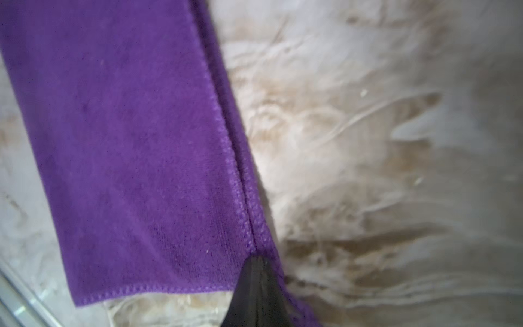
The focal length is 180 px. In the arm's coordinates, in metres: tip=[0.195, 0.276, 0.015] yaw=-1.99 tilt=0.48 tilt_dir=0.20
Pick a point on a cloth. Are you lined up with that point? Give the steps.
Cloth: at (118, 76)
Going straight down, the gripper lands at: (259, 265)
Gap right in the image ≈ -0.077 m
Gap up in the image ≈ 0.094 m
Image right, in the arm's axes = (cos(yaw), sin(yaw)) = (cos(-1.99), sin(-1.99)) = (-0.407, -0.913)
Image up, in the arm's axes = (-sin(yaw), cos(yaw)) = (0.913, -0.407)
Move = gap right × image right + gap up × image up = -0.077 × (-0.407, -0.913) + 0.094 × (0.913, -0.407) = (0.117, 0.032) m
New position = tip + move = (0.195, 0.276) + (0.117, 0.032) = (0.312, 0.308) m
Distance to move = √(0.117² + 0.032²) = 0.121 m
Lined up (within 0.02 m)? 0.121 ≥ 0.02, so no
